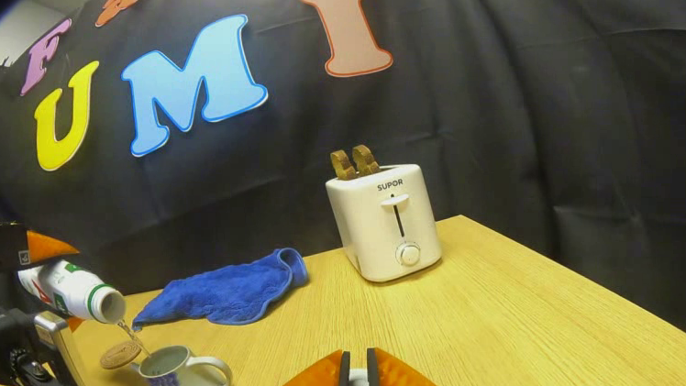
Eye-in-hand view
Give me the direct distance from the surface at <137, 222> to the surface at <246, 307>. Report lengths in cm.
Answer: Approx. 44.2cm.
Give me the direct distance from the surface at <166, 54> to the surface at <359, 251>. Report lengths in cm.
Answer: Approx. 71.7cm.
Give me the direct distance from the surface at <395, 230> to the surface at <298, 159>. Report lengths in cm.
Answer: Approx. 33.3cm.
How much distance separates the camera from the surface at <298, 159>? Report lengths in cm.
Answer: Approx. 62.9cm.
